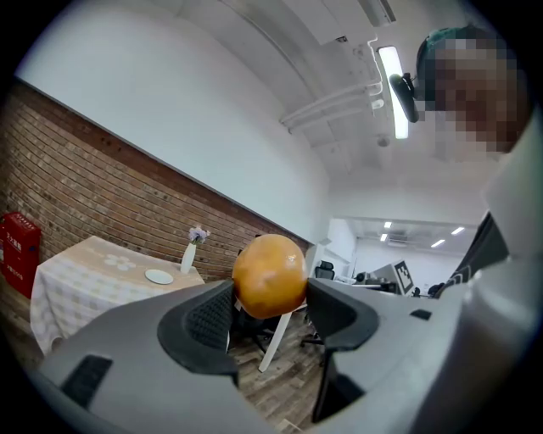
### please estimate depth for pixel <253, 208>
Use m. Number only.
1.38

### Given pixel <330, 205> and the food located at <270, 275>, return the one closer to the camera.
food located at <270, 275>

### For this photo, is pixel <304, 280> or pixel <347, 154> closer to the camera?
pixel <304, 280>

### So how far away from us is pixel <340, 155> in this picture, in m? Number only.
2.22

